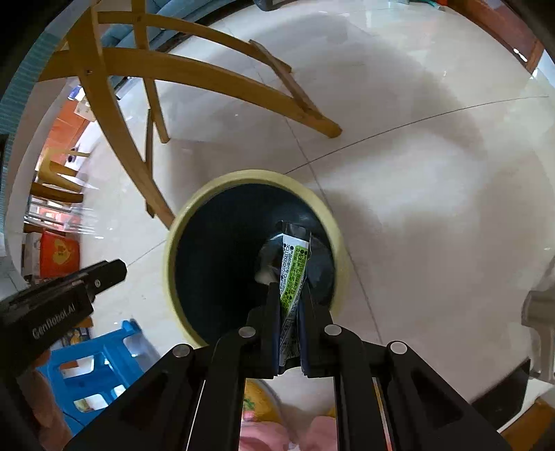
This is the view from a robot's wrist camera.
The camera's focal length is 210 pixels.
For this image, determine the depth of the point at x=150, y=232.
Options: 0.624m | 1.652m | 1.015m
0.624m

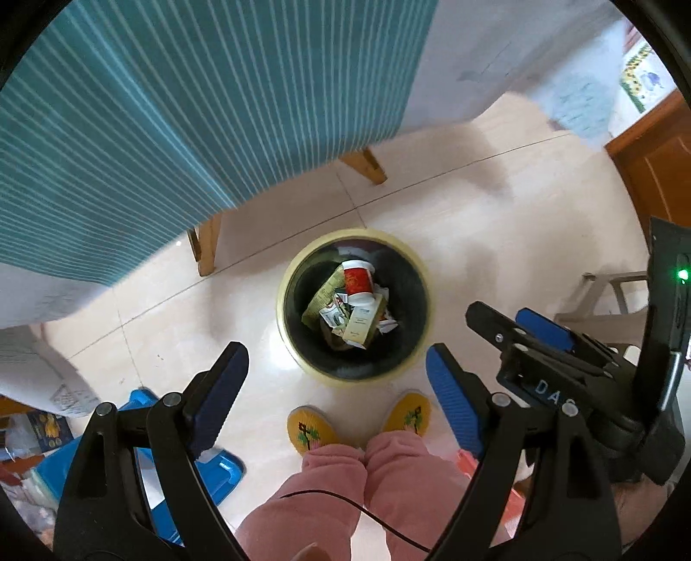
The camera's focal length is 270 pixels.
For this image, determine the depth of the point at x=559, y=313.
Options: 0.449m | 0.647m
0.647m

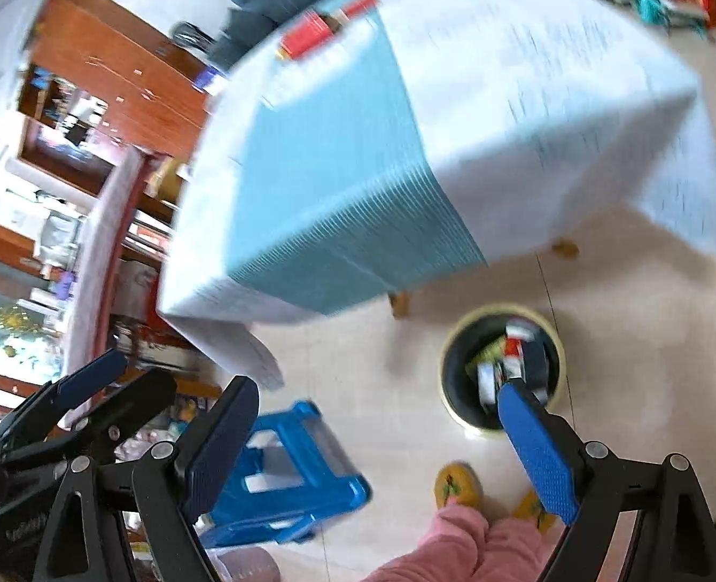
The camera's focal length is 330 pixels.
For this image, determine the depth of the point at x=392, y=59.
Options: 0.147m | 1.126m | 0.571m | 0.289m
0.289m

